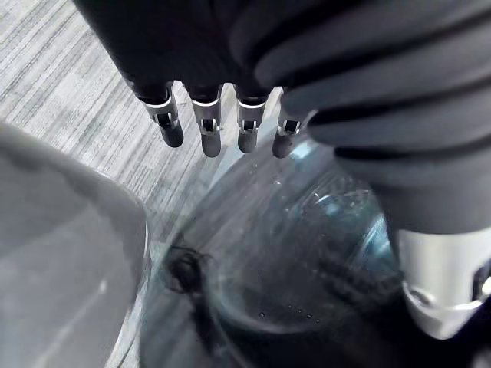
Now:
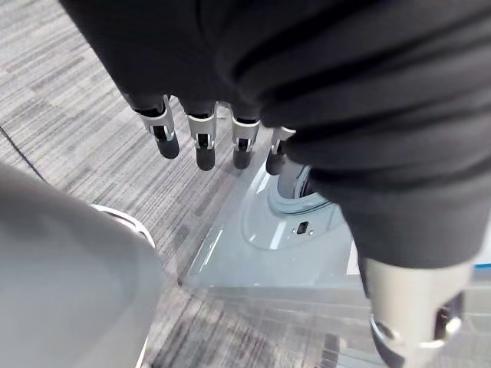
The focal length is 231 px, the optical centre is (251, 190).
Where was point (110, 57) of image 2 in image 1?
on the gripper
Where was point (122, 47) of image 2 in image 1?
on the gripper
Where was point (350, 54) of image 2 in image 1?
on the gripper
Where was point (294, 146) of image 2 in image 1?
on the gripper
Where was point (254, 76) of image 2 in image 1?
on the gripper
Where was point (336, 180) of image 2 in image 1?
on the gripper
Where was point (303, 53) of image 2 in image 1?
on the gripper
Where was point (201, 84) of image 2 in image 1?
on the gripper
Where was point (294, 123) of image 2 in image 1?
on the gripper
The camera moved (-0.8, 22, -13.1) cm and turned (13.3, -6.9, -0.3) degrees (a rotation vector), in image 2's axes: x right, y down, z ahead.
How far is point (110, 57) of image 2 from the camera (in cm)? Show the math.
In image 1: it moves with the camera, so can't triangulate
Depth by eye ≈ 7.8 cm
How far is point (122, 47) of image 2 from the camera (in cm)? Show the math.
In image 1: it moves with the camera, so can't triangulate
Depth by eye ≈ 7.3 cm
